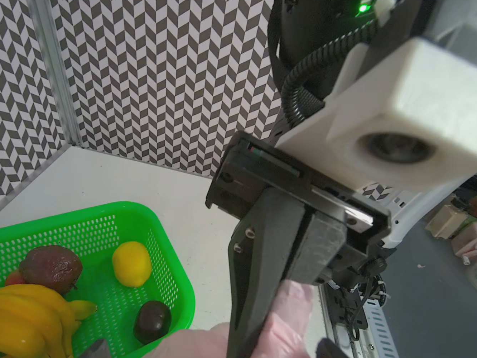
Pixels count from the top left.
If the robot grabbed the lemon when it meant to grab the dark brown round fruit at 50,266, did it err to the left or right? Answer in JSON.
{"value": "right"}

Going straight to the lemon from the dark brown round fruit at 50,266, does the wrist move toward the image's left or right side? Answer in JSON.
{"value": "right"}

